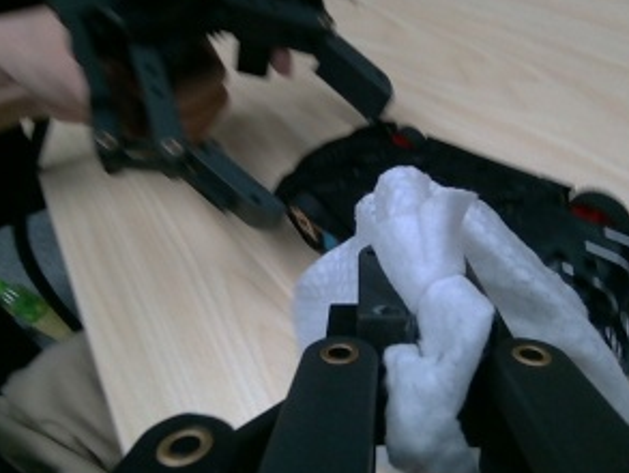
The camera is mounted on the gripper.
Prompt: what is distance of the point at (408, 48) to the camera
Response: About 30.1 centimetres

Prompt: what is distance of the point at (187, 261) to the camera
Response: About 23.8 centimetres

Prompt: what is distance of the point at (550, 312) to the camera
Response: About 8.3 centimetres

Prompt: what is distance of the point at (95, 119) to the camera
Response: About 17.7 centimetres

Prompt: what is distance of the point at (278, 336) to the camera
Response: About 19.2 centimetres

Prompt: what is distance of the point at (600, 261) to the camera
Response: About 12.6 centimetres

